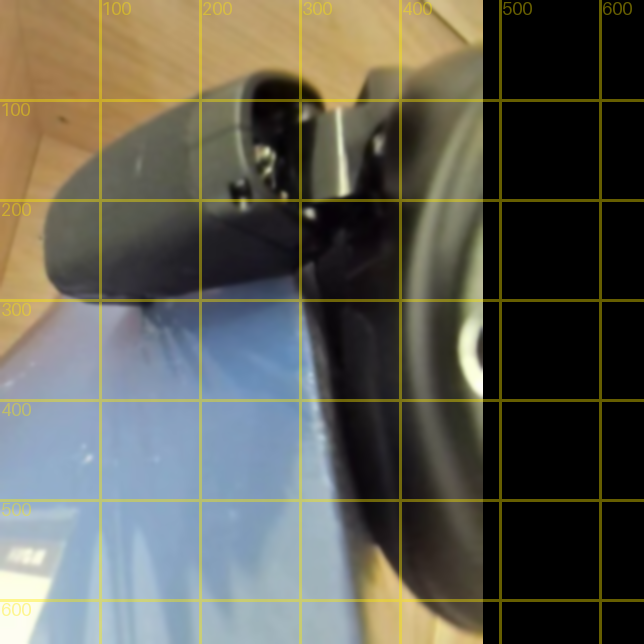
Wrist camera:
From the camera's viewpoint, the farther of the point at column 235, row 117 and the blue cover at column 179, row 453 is the blue cover at column 179, row 453.
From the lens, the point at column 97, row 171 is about 0.069 meters away.
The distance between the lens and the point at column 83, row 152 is 0.353 meters.
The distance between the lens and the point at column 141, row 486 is 0.072 meters.
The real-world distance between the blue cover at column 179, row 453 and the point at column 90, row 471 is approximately 0.030 meters.
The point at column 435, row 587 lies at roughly 0.042 meters from the camera.
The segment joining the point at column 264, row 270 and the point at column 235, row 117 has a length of 0.029 meters.
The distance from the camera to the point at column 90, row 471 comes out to 0.082 meters.
